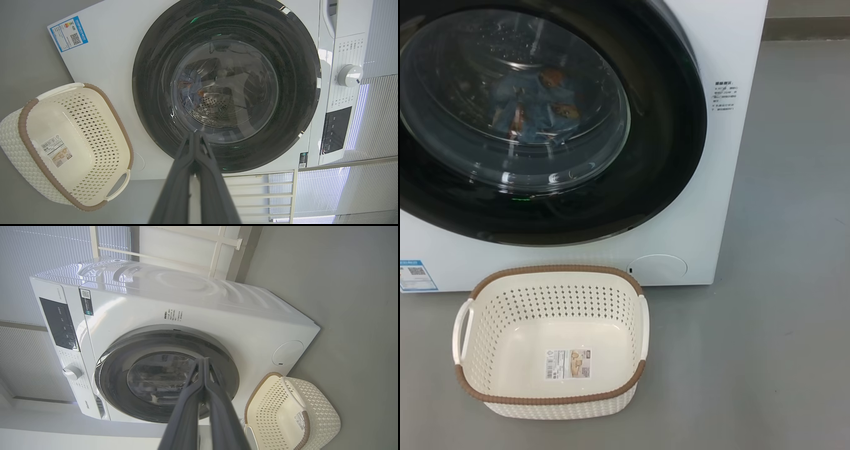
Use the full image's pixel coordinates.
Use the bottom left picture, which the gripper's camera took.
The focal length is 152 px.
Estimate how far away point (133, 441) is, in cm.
144.0
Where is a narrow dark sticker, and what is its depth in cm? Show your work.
Position in the image: (86, 302)
Edges: (84, 289), (88, 315)
Size in the image = sqrt((88 - 84)^2 + (315 - 289)^2) = 26 px
True size ≈ 6.1 cm
Depth = focal length * true size / size in the image = 152 * 6.1 / 26 = 35.7 cm
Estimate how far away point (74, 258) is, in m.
0.942
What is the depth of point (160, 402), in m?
0.594
